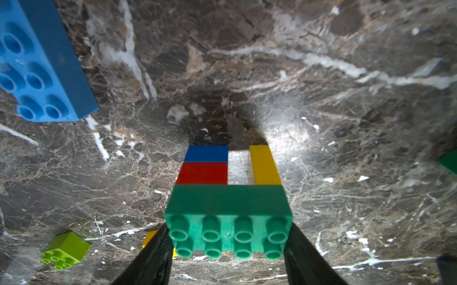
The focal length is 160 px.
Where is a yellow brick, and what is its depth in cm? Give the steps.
Pixel: (264, 166)
Endpoints: (252, 168), (274, 163)
Apparent size = sqrt((274 - 252)**2 + (168 - 163)**2) = 23 px
Physical size ~ 1.5 cm
Distance from the camera = focal length * physical size / apparent size = 160 * 1.5 / 23 = 10.4 cm
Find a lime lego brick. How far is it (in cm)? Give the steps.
Pixel: (65, 250)
Endpoints: (50, 242), (80, 261)
Apparent size = sqrt((80 - 50)**2 + (261 - 242)**2) = 36 px
Physical size ~ 4.2 cm
Distance from the camera = focal length * physical size / apparent size = 160 * 4.2 / 36 = 18.7 cm
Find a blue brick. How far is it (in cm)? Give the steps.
Pixel: (213, 153)
Endpoints: (186, 153), (227, 154)
Apparent size = sqrt((227 - 186)**2 + (154 - 153)**2) = 41 px
Physical size ~ 2.9 cm
Distance from the camera = focal length * physical size / apparent size = 160 * 2.9 / 41 = 11.3 cm
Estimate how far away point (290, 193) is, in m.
0.15
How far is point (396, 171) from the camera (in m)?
0.13
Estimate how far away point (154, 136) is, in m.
0.12
